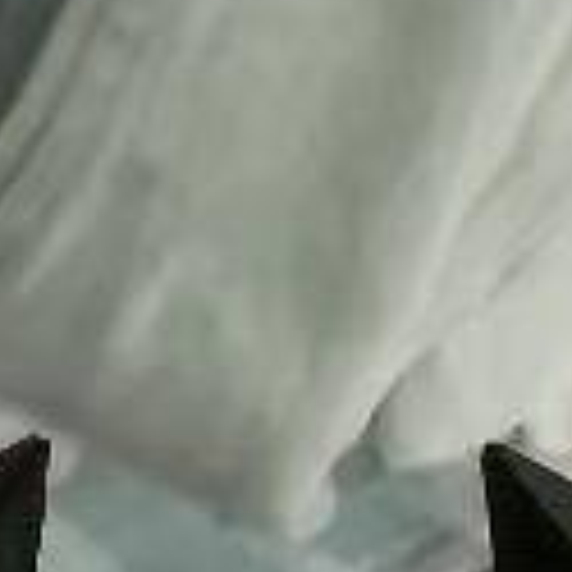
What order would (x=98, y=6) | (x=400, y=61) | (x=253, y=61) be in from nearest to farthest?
(x=98, y=6)
(x=253, y=61)
(x=400, y=61)

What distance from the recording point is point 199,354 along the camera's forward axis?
244 mm

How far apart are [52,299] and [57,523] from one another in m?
0.061

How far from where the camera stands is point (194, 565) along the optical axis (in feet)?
0.966

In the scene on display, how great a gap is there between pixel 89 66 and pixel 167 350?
0.075m

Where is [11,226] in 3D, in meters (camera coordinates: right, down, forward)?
(-0.044, -0.010, 0.178)

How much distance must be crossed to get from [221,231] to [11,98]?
72 mm

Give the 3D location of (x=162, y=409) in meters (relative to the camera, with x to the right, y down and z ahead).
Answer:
(-0.027, 0.027, 0.243)

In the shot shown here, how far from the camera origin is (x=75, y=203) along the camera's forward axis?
0.188 m

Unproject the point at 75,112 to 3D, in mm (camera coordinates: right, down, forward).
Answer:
(-34, -28, 178)

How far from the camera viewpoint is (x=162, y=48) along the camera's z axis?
0.618 ft

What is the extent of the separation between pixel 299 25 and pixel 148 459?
0.334 feet

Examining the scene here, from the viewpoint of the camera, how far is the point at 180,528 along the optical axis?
0.278 m

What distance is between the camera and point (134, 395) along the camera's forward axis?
0.759 feet

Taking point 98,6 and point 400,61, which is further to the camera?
point 400,61

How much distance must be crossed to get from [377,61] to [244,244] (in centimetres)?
5.1

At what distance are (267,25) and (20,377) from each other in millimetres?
80

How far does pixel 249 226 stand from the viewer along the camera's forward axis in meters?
0.237

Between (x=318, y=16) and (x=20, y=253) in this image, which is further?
(x=318, y=16)

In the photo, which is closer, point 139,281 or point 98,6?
point 98,6

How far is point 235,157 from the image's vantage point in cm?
22.0

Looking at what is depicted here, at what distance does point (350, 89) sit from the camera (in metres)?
0.242

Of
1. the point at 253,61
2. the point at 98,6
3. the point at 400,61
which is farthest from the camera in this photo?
the point at 400,61
